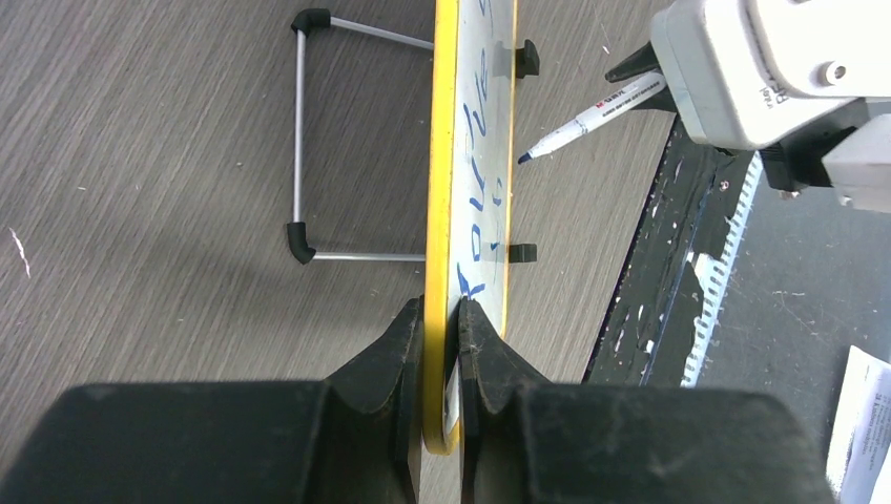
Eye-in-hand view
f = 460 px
Am I, at my fingertips, closer than 200 mm to the marker?

Yes.

